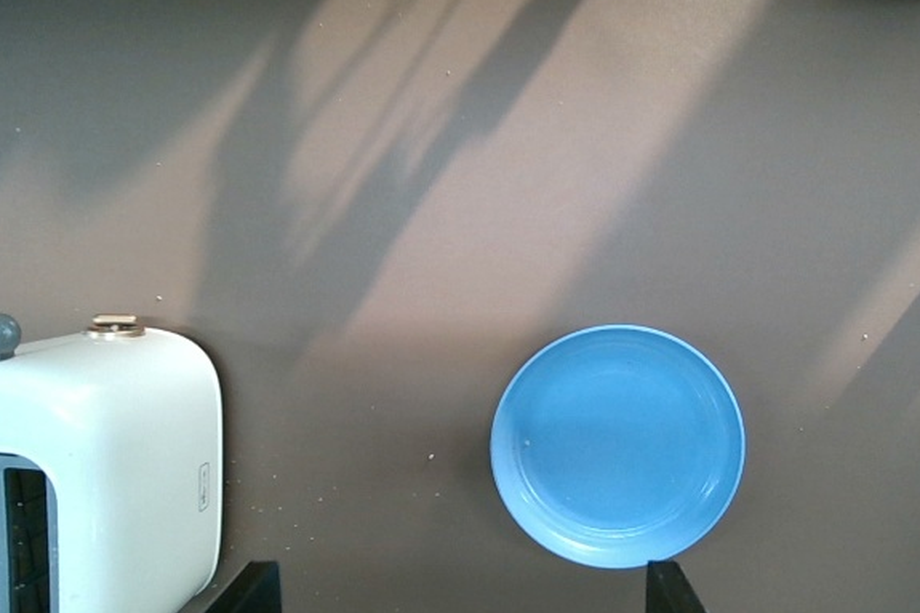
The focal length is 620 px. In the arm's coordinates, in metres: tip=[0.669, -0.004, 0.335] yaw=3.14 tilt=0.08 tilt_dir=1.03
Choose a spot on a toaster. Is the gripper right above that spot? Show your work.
Toaster: pixel (103, 413)
Where the gripper would land: (510, 348)
Offset right in the picture ≈ -0.241 m
Offset up in the picture ≈ -0.010 m
Picture right, in the arm's axes = (cos(yaw), sin(yaw)) = (cos(3.14), sin(3.14)) = (-1.000, 0.002)
Picture up, in the arm's axes = (-sin(yaw), cos(yaw)) = (-0.002, -1.000)
Move = offset right * picture right + offset up * picture up = -0.241 * (-1.000, 0.002) + (-0.010) * (-0.002, -1.000) = (0.241, 0.010) m
New position = tip + move = (0.669, -0.004) + (0.241, 0.010) = (0.910, 0.006) m
Length of the move = sqrt(0.241^2 + 0.010^2) = 0.241 m
Lined up (within 0.02 m)? 0.241 >= 0.02, so no
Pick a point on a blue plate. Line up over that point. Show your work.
Blue plate: pixel (618, 429)
Where the gripper would land: (510, 348)
Offset right in the picture ≈ 0.087 m
Offset up in the picture ≈ -0.067 m
Picture right, in the arm's axes = (cos(yaw), sin(yaw)) = (cos(3.14), sin(3.14)) = (-1.000, 0.002)
Picture up, in the arm's axes = (-sin(yaw), cos(yaw)) = (-0.002, -1.000)
Move = offset right * picture right + offset up * picture up = 0.087 * (-1.000, 0.002) + (-0.067) * (-0.002, -1.000) = (-0.087, 0.067) m
New position = tip + move = (0.669, -0.004) + (-0.087, 0.067) = (0.582, 0.063) m
Length of the move = sqrt((-0.087)^2 + 0.067^2) = 0.110 m
Lined up already (within 0.02 m)? 0.110 >= 0.02, so no
